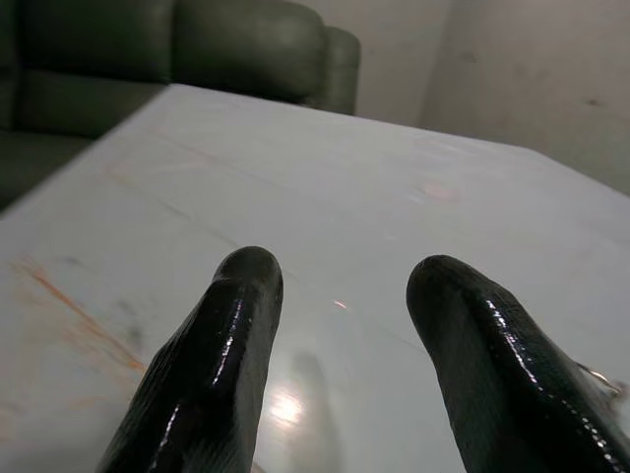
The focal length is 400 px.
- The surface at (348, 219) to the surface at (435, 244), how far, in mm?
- Around 79mm
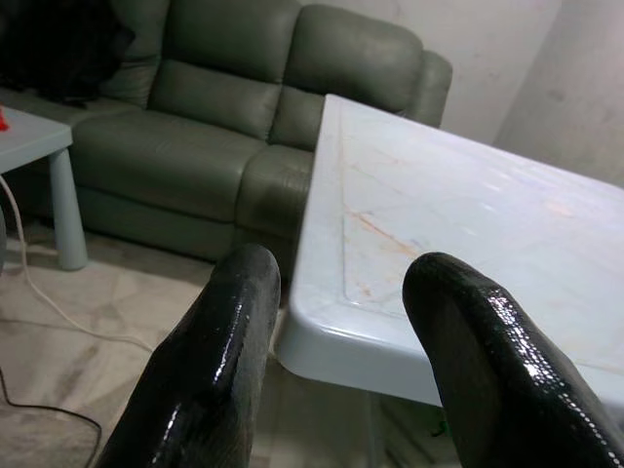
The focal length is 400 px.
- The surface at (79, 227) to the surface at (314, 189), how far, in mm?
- Around 992mm
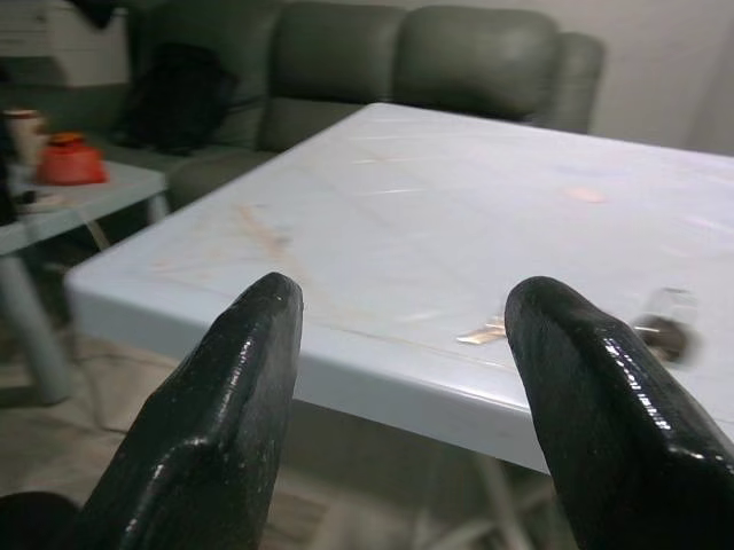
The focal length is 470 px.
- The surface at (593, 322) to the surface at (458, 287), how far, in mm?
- Around 270mm
